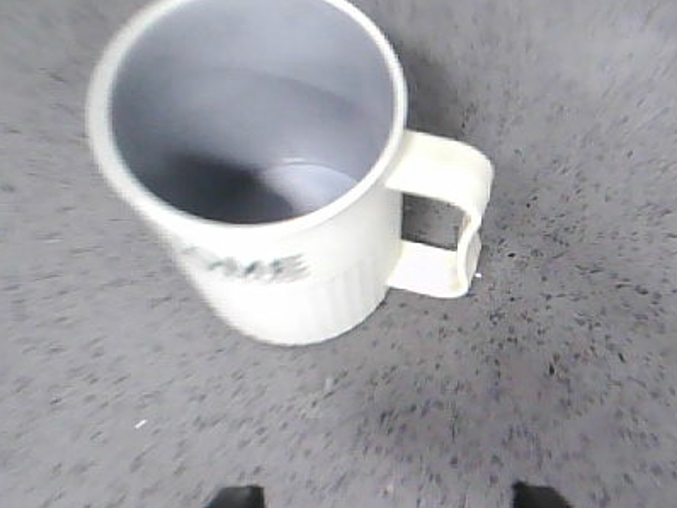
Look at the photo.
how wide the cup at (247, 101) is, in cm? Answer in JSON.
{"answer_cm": 8.4}
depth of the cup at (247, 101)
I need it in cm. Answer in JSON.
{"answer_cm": 29.0}
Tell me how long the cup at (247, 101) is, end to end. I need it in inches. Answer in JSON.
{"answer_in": 4.7}
